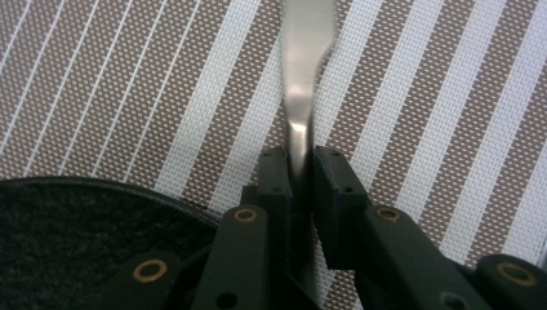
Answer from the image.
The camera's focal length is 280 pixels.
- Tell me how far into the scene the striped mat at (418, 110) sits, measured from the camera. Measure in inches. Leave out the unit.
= 4.5
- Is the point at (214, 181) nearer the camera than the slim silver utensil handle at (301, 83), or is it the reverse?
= slim silver utensil handle at (301, 83)
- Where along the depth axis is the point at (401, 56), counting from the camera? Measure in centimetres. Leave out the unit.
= 11.5
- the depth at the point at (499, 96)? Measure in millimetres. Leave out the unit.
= 115
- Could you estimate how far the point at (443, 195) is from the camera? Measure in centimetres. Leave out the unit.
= 11.4
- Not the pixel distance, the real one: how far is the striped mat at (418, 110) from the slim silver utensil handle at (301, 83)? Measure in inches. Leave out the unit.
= 2.2
